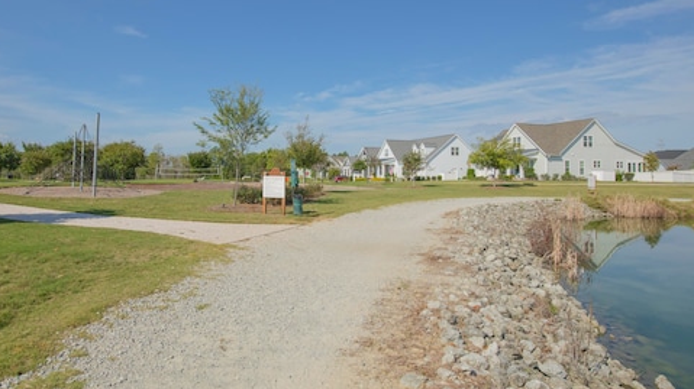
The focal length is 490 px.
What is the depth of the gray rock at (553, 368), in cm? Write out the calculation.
Opposite edges: (537, 368), (566, 371)
Actual span ≈ 29.2 cm
Apparent span = √((566 - 537)² + (371 - 368)²) = 29 px
Depth = focal length × actual span / apparent span = 490 × 29.2 / 29 = 493.4 cm
